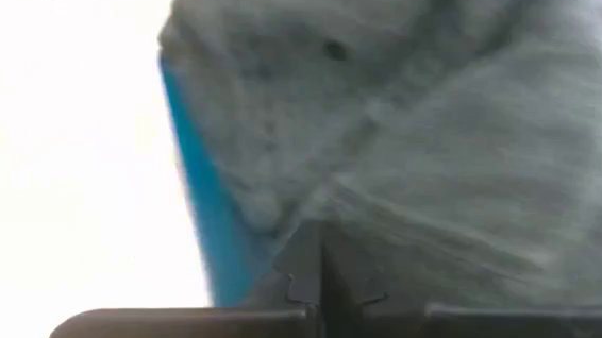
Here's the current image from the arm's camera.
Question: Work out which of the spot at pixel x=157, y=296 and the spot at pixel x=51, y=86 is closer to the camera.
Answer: the spot at pixel x=157, y=296

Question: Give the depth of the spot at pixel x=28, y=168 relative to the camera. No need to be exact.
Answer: 7 in

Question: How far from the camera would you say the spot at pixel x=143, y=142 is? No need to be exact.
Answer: 7 in

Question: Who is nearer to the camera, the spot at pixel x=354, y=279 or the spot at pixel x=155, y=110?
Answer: the spot at pixel x=354, y=279

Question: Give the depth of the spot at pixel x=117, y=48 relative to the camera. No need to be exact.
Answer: 9 in

